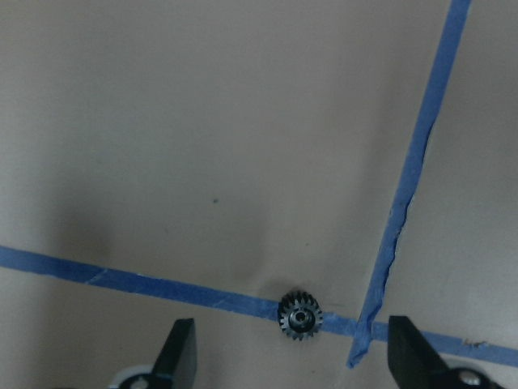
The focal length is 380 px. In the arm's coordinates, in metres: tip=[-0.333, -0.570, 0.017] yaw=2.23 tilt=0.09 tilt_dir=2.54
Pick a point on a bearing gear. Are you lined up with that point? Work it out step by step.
Bearing gear: at (300, 315)
Spot straight below the gripper: (281, 304)
Offset right in the image ≈ 0.010 m
Offset up in the image ≈ -0.007 m
Image right, in the arm's axes = (cos(yaw), sin(yaw)) = (cos(2.23), sin(2.23)) = (-0.612, 0.790)
Image up, in the arm's axes = (-sin(yaw), cos(yaw)) = (-0.790, -0.612)
Move = offset right * image right + offset up * image up = 0.010 * (-0.612, 0.790) + (-0.007) * (-0.790, -0.612) = (-0.001, 0.012) m
Target = tip + move = (-0.333, -0.570) + (-0.001, 0.012) = (-0.334, -0.558) m
Length of the move = sqrt((-0.001)^2 + 0.012^2) = 0.012 m
Lined up (within 0.02 m)? 0.012 < 0.02, so yes
